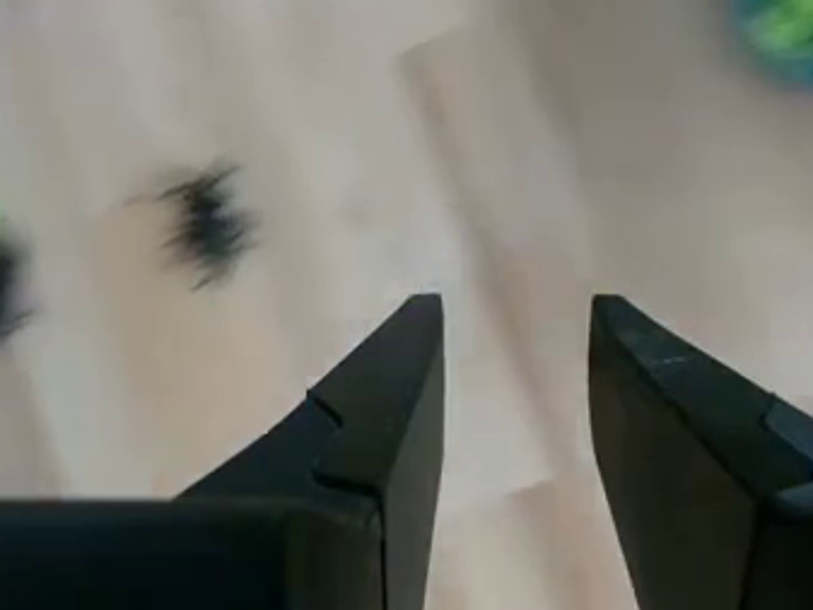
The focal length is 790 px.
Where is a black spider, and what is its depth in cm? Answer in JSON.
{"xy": [211, 225], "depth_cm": 28.6}
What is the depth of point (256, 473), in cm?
6.1
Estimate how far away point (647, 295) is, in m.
0.258
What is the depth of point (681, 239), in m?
0.256
